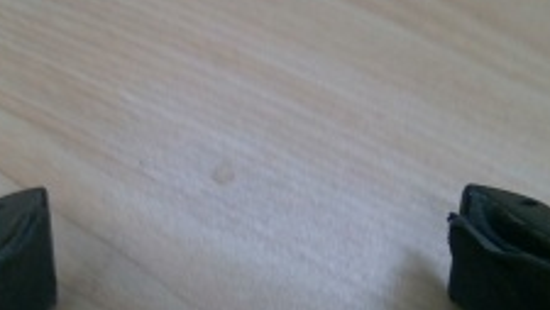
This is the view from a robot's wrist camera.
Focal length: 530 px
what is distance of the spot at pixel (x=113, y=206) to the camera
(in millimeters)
Depth: 109 millimeters.
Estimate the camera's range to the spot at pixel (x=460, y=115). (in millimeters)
The camera is 132 millimeters from the spot at pixel (x=460, y=115).
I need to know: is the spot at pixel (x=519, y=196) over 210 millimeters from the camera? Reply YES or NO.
NO
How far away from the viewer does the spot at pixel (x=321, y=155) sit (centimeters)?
I'd estimate 12.2 centimeters.
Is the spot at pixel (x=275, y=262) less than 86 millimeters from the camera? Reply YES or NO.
NO
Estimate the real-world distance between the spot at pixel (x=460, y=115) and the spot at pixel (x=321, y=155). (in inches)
1.4 inches
